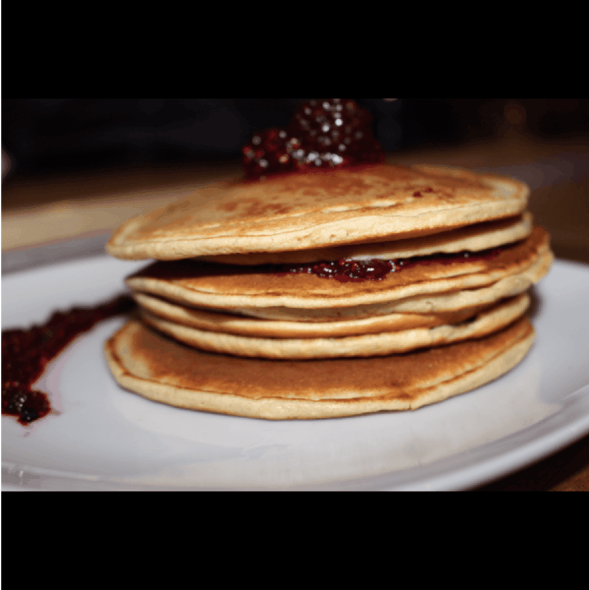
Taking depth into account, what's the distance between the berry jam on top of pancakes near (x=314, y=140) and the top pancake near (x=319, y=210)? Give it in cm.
5.0
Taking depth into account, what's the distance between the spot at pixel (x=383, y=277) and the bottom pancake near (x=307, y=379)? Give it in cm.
3.6
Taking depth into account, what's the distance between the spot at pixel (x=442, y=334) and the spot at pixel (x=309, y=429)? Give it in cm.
4.8
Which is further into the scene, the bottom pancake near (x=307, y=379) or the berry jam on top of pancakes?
berry jam on top of pancakes
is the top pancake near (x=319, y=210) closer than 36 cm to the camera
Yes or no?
Yes
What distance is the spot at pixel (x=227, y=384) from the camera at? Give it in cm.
23.6
